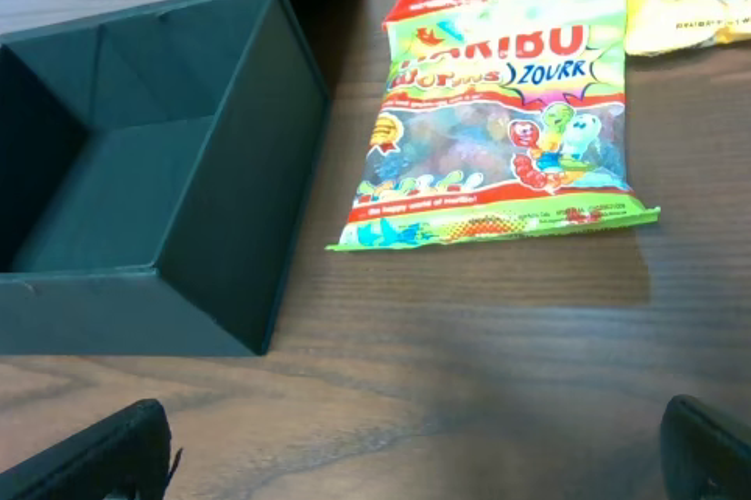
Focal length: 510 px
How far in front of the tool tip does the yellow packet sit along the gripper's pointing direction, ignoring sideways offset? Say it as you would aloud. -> two hundred nineteen millimetres
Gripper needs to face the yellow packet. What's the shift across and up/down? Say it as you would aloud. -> right: one hundred forty-eight millimetres / up: seventy-seven millimetres
